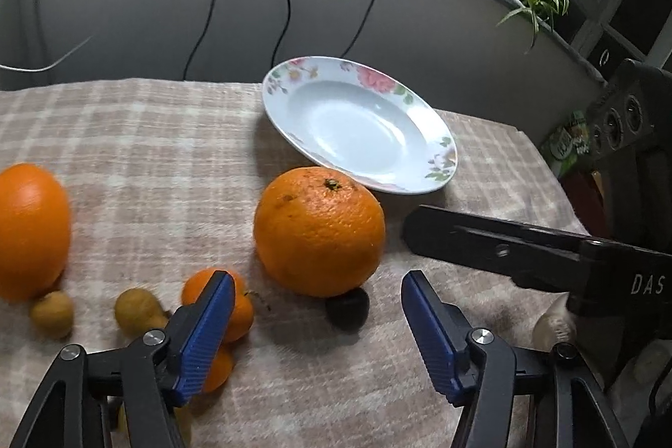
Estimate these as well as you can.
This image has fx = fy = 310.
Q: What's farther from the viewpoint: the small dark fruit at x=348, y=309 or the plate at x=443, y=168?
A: Probably the plate.
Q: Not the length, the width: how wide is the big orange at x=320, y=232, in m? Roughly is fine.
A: roughly 0.07 m
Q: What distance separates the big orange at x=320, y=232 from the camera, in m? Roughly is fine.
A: The depth is 0.14 m.
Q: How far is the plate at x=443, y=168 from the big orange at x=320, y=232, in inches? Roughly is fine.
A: Approximately 6 in.
